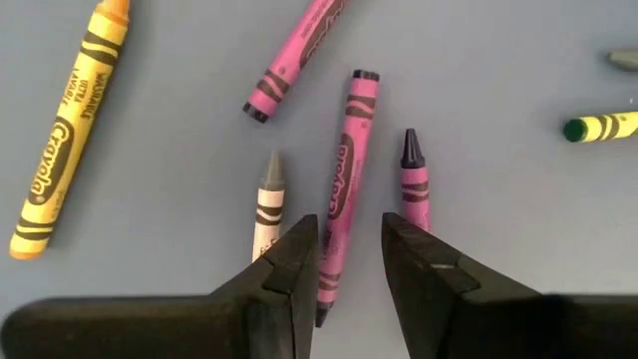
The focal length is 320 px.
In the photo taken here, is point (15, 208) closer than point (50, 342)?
No

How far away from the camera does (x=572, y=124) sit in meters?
0.111

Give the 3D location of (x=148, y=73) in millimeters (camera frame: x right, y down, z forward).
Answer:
(-52, -33, 99)

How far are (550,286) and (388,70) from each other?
0.358 ft

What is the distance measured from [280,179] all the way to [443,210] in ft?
0.196

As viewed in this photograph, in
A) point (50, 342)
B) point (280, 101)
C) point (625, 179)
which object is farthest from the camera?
point (625, 179)

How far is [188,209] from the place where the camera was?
0.363 feet

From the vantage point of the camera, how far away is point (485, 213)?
120mm

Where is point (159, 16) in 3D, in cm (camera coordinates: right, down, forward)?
(-4.7, -4.8, 9.6)

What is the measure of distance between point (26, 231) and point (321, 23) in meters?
0.110

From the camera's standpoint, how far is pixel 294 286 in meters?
0.061

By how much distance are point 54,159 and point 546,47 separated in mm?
159

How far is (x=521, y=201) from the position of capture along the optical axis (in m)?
0.120

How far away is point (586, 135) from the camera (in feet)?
0.353

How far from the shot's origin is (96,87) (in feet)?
0.306

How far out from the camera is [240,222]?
0.113m

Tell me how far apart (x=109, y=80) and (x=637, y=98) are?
0.177 m

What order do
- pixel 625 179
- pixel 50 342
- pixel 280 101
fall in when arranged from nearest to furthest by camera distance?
1. pixel 50 342
2. pixel 280 101
3. pixel 625 179

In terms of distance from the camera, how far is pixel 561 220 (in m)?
0.123

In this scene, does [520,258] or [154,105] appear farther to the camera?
[520,258]

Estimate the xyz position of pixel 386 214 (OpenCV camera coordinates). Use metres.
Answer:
(0.022, 0.011, 0.105)

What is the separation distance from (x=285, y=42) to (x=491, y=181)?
86 millimetres

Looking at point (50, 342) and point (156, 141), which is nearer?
point (50, 342)
